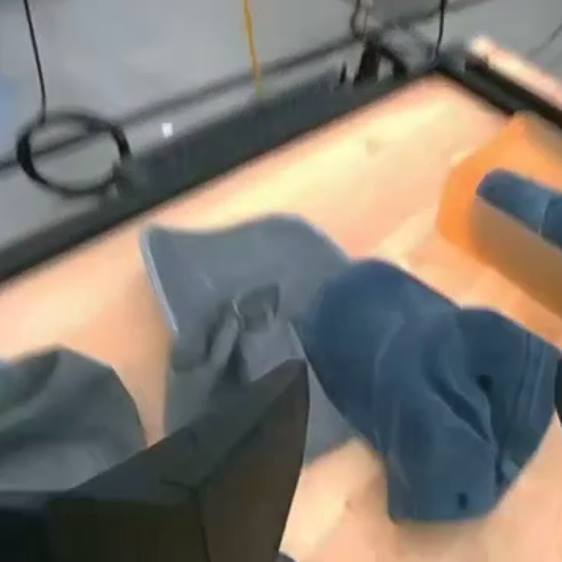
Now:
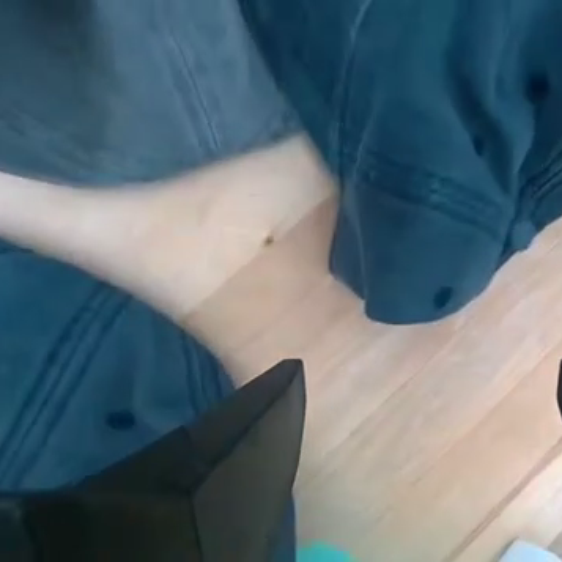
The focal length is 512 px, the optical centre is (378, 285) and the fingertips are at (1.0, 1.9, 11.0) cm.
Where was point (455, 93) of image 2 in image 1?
[437, 388]
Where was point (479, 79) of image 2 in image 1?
[446, 379]
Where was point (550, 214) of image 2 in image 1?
[522, 454]
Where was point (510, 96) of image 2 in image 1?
[467, 386]
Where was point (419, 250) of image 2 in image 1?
[438, 470]
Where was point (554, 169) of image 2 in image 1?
[512, 423]
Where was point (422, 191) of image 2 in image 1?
[430, 434]
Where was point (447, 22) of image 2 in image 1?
[421, 357]
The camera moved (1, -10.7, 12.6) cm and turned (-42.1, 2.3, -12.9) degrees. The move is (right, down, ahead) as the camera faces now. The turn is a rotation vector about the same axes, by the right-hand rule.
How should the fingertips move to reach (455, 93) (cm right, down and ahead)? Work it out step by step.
Same point in image 1: (437, 388)
Lens distortion: small
Corrected for the turn = (437, 388) rotated by (42.1, -2.3, 12.9) degrees = (442, -4)
Parallax in y = -4 - 93 = -97 px
Pixels from centre = -4 - 285 = -289 px
Depth = (focal length * move down - pixels from centre * move ahead) / parallax = (512 * (-10.7) - (-289) * 12.6) / (-97) = (-5478.4 - (-3641.4)) / (-97) = -1837 / (-97) = 18.9 cm
Right of the camera = (x - centre x) * depth / focal length = (455 - 378) * 18.9 / 512 = 2.8 cm
Down from the camera = (y - centre y) * depth / focal length = (93 - 285) * 18.9 / 512 = -7.1 cm
Offset = (right, down, depth) - fingertips = (2.8, -7.1, 18.9) - (1.0, 1.9, 11.0) = (1.8, -9.0, 7.9) cm
Between the fingers? no
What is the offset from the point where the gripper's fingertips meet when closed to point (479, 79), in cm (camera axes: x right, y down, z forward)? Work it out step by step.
Same point in image 1: (446, 379)
Lens distortion: small
Corrected for the turn = (446, 379) rotated by (42.1, -2.3, 12.9) degrees = (455, -13)
Parallax in y = -13 - 79 = -92 px
Pixels from centre = -13 - 285 = -298 px
Depth = (focal length * move down - pixels from centre * move ahead) / parallax = (512 * (-10.7) - (-298) * 12.6) / (-92) = (-5478.4 - (-3754.8)) / (-92) = -1723.6 / (-92) = 18.7 cm
Right of the camera = (x - centre x) * depth / focal length = (479 - 378) * 18.7 / 512 = 3.7 cm
Down from the camera = (y - centre y) * depth / focal length = (79 - 285) * 18.7 / 512 = -7.5 cm
Offset = (right, down, depth) - fingertips = (3.7, -7.5, 18.7) - (1.0, 1.9, 11.0) = (2.7, -9.4, 7.7) cm
Between the fingers? no
